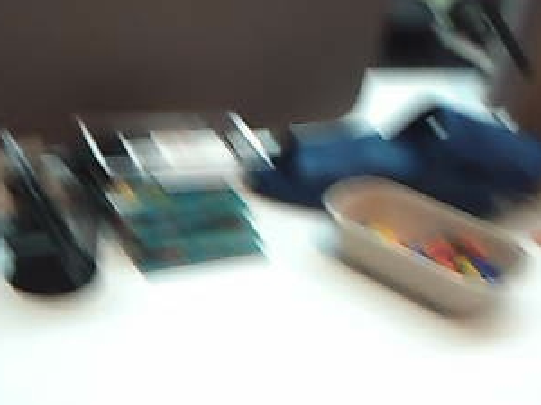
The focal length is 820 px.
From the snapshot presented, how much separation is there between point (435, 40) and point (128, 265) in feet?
3.019

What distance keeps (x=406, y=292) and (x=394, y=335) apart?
69 mm

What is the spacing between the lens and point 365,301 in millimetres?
753

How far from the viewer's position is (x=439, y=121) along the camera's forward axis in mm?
878

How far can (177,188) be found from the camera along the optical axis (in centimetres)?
77.7

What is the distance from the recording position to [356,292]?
0.762 meters

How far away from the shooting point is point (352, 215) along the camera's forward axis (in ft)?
2.775

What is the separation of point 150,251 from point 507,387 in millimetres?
318

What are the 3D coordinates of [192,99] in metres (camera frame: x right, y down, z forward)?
(-0.087, -0.114, 0.902)

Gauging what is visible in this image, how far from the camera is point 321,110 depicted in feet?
3.342

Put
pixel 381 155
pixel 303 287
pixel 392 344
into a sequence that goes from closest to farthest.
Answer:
pixel 392 344
pixel 303 287
pixel 381 155

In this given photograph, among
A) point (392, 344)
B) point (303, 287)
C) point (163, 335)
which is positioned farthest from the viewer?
point (303, 287)

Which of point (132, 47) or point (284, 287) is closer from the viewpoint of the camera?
point (284, 287)

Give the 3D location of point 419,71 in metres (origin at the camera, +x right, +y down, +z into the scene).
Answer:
(0.236, -0.212, 1.361)

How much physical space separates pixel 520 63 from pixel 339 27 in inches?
8.10

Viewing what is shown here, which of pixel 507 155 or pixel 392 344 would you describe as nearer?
pixel 392 344

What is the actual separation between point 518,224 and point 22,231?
0.542m

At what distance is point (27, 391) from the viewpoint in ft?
1.891

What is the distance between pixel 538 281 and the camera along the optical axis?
2.745 feet

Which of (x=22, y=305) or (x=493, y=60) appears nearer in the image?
(x=22, y=305)

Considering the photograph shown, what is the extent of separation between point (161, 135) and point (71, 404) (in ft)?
1.065

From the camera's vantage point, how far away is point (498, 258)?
0.802 meters

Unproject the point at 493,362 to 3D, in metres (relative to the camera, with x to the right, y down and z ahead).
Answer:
(0.181, 0.133, 0.708)
